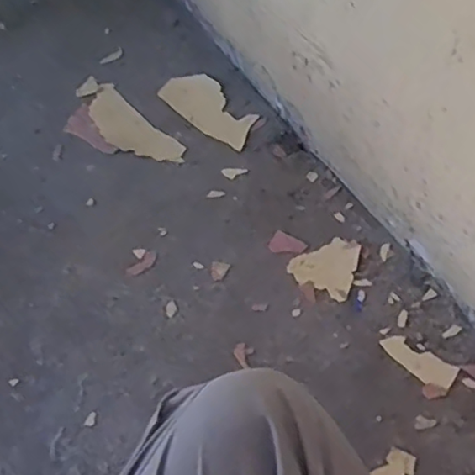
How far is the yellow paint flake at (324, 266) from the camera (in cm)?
79.9
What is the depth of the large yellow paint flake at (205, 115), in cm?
99.8
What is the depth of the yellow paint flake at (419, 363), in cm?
70.8
